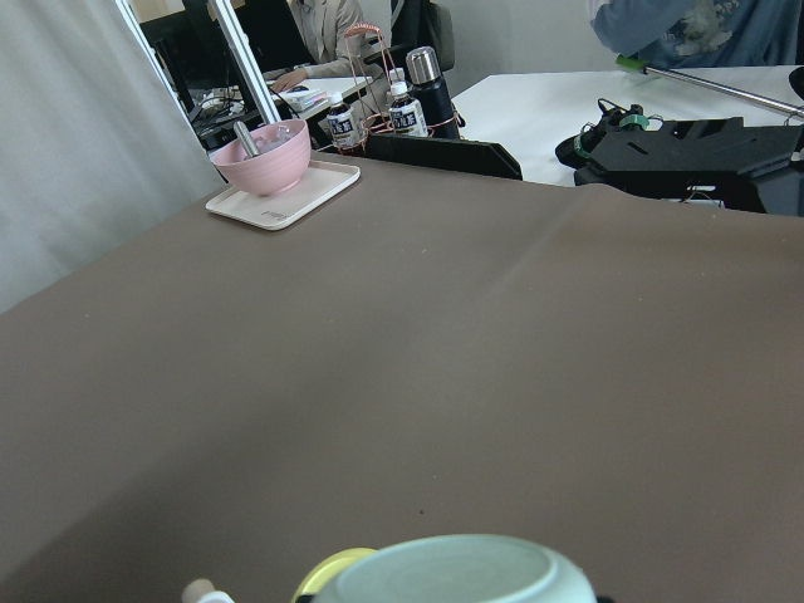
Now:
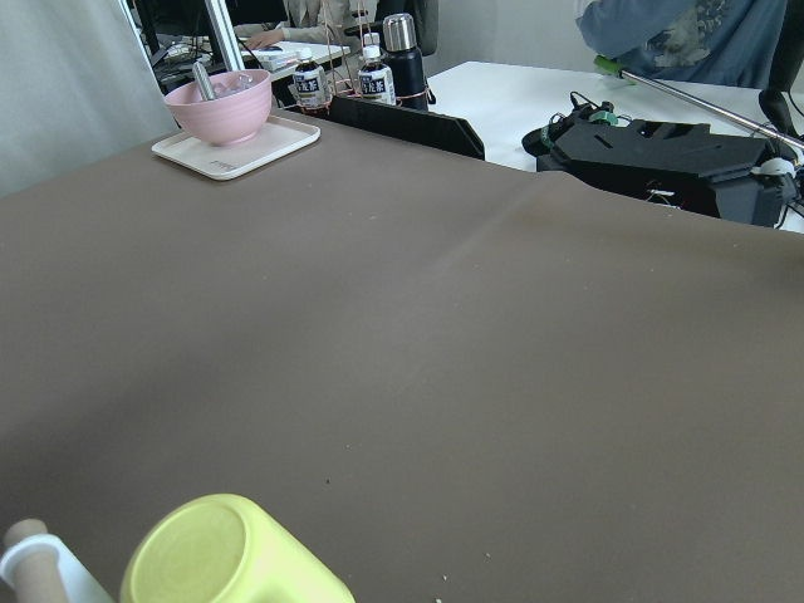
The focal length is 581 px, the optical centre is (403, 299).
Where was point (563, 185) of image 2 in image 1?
[604, 196]
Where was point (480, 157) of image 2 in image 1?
[518, 177]
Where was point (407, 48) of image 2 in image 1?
[432, 79]
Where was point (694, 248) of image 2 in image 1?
[742, 246]
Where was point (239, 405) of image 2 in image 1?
[329, 446]
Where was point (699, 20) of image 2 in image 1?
[715, 5]
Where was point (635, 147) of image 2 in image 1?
[670, 150]
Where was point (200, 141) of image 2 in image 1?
[248, 194]
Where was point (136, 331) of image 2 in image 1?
[223, 385]
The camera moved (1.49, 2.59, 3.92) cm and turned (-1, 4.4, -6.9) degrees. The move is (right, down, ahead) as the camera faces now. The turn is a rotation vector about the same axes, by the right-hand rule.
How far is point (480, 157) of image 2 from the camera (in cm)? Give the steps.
Same point in image 1: (518, 177)
Lens distortion: small
With the camera's turn undone = (518, 177) rotated by (1, -4.4, 6.9) degrees = (487, 180)
Disparity in y = 180 - 157 = 23 px
Pixels from centre = 180 - 299 = -119 px
Depth = (focal length × move down - pixels from centre × move ahead) / disparity = (581 × 2.59 - (-119) × 3.92) / 23 = (1504.79 - (-466.48)) / 23 = 1971.27 / 23 = 85.7 cm
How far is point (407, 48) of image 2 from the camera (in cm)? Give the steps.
Same point in image 1: (432, 79)
Lens distortion: small
With the camera's turn undone = (432, 79) rotated by (1, -4.4, 6.9) degrees = (414, 70)
Disparity in y = 70 - 48 = 22 px
Pixels from centre = 70 - 299 = -229 px
Depth = (focal length × move down - pixels from centre × move ahead) / disparity = (581 × 2.59 - (-229) × 3.92) / 22 = (1504.79 - (-897.68)) / 22 = 2402.47 / 22 = 109.2 cm
